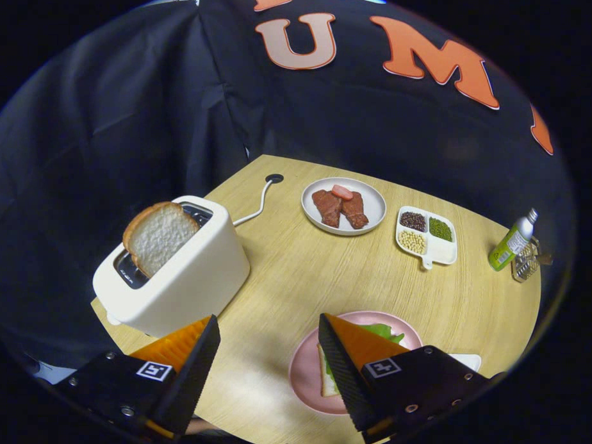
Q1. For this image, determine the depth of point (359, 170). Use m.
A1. 0.762 meters.

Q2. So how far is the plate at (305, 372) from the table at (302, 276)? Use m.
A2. 0.198 meters.

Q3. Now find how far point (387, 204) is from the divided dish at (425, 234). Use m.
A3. 0.151 meters.

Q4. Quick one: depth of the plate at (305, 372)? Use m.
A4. 0.222 meters.

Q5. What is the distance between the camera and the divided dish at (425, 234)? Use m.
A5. 0.418 meters.

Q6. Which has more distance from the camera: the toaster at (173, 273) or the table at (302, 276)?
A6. The table.

